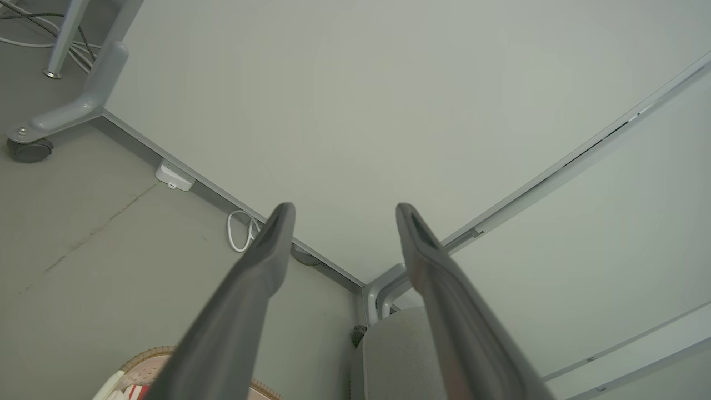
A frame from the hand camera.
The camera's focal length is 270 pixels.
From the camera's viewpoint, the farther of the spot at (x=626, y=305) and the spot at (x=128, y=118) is the spot at (x=626, y=305).
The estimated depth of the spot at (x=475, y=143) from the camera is 0.710 m.
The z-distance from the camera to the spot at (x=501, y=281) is 0.989 m.
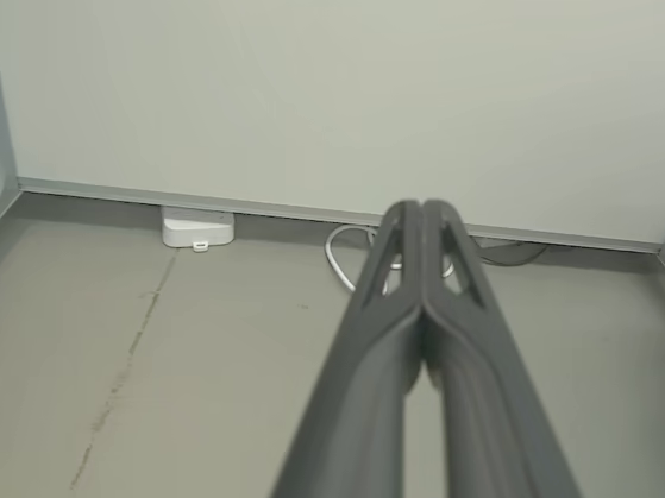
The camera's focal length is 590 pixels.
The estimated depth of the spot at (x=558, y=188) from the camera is 0.786 m.
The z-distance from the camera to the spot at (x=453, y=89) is 0.695 m.
